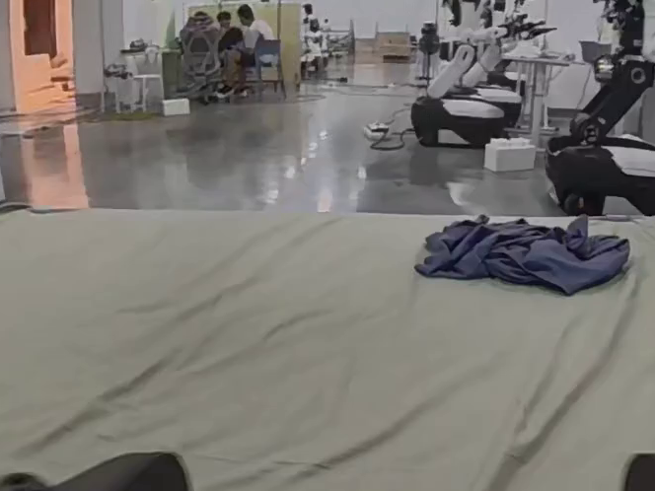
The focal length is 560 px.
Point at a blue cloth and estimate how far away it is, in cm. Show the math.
Pixel: (571, 260)
Edges: (428, 253), (629, 257)
Size in the image = √((629 − 428)² + (257 − 253)²) = 201 px
True size ≈ 34.4 cm
Distance from the camera = focal length × true size / size in the image = 560 × 34.4 / 201 = 95.8 cm
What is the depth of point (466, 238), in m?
0.955
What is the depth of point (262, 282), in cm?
85.7
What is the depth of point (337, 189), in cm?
318.0
